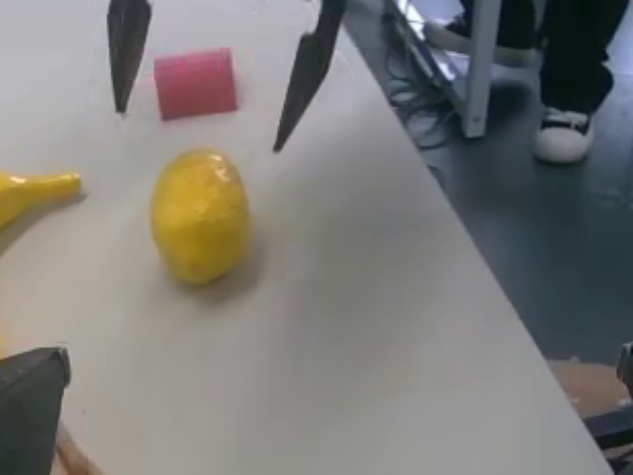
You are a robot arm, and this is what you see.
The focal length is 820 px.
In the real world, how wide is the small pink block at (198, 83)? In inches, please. about 1.8 inches
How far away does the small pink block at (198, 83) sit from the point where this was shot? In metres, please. about 0.484 metres
